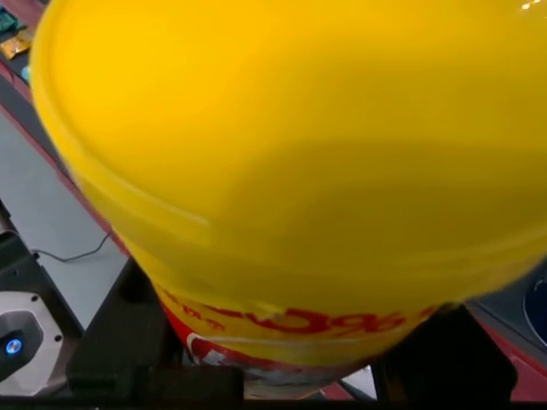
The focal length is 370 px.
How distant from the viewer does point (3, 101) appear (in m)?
1.639

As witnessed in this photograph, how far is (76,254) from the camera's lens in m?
1.294

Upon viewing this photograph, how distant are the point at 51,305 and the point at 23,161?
1.405 metres

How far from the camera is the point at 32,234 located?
1.335 meters

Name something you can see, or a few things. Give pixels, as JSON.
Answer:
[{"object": "yellow lid", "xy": [331, 171]}]

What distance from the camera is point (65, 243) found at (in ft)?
4.318

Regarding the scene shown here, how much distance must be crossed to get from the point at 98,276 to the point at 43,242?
0.912ft

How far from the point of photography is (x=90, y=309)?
1193mm

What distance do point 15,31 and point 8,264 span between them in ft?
3.782

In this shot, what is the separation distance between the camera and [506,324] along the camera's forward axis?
261 mm

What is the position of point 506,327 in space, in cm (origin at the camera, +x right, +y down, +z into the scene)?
(15.1, 8.0, 26.0)

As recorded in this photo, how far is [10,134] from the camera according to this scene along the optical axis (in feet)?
5.208

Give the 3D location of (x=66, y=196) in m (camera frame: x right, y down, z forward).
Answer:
(-0.819, -0.033, 1.420)

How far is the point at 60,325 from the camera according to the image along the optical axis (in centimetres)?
39.5
